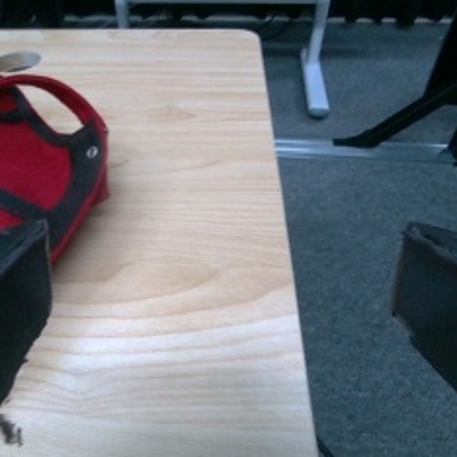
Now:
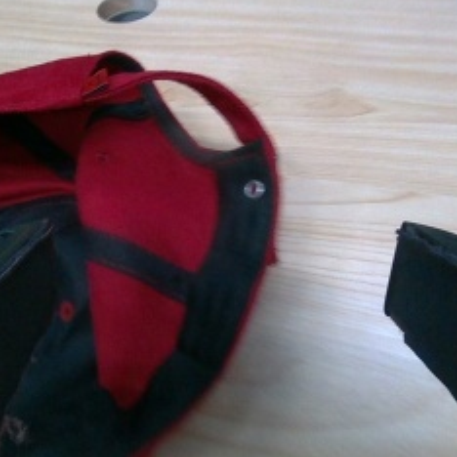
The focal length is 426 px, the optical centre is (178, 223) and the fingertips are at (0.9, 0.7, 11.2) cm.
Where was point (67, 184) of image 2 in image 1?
out of view
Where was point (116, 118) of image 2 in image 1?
out of view
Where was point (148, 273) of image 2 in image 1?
[19, 214]
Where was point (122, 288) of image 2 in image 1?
out of view
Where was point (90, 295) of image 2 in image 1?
out of view
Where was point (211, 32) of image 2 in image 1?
[82, 75]
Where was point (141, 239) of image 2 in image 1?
[11, 190]
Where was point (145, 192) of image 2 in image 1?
[17, 165]
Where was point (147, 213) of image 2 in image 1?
[18, 177]
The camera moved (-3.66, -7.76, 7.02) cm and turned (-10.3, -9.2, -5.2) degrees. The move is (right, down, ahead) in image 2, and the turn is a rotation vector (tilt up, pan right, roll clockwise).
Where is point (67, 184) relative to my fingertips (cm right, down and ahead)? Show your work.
Match in image 1: out of view, so can't triangulate
Estimated depth ≈ 22.6 cm
Right of the camera = (x - centre x) × depth / focal length = (67 - 178) × 22.6 / 426 = -5.9 cm
Down from the camera = (y - centre y) × depth / focal length = (184 - 223) × 22.6 / 426 = -2.1 cm
Offset = (right, down, depth) - fingertips = (-5.9, -2.1, 22.6) - (0.9, 0.7, 11.2) = (-6.8, -2.8, 11.4) cm
Would closing now pinch that exact spot? no
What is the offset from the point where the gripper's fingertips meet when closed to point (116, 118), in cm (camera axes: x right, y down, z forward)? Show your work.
Match in image 1: out of view, so can't triangulate
Estimated depth ≈ 21.5 cm
Right of the camera = (x - centre x) × depth / focal length = (116 - 178) × 21.5 / 426 = -3.1 cm
Down from the camera = (y - centre y) × depth / focal length = (118 - 223) × 21.5 / 426 = -5.3 cm
Offset = (right, down, depth) - fingertips = (-3.1, -5.3, 21.5) - (0.9, 0.7, 11.2) = (-4.0, -6.0, 10.3) cm
Would closing now pinch that exact spot? no
